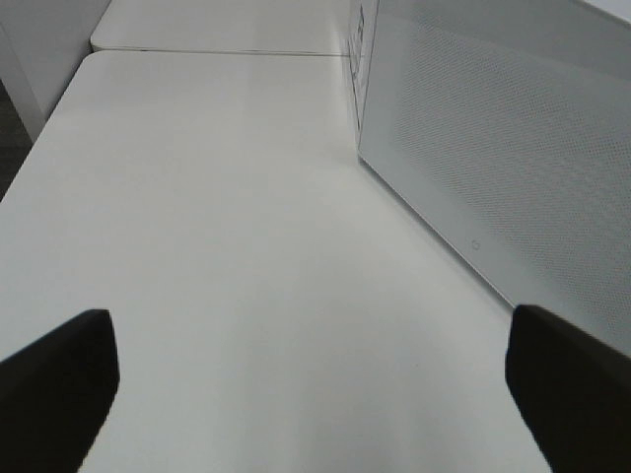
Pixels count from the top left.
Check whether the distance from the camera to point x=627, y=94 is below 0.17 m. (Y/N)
N
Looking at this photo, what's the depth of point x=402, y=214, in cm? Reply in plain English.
In this image, the depth of point x=402, y=214 is roughly 42.7 cm.
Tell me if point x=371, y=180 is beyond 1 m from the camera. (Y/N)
N
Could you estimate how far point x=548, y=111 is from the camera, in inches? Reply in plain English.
The estimated depth of point x=548, y=111 from the camera is 11.0 in.
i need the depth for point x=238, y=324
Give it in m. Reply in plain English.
In this image, the depth of point x=238, y=324 is roughly 0.350 m.
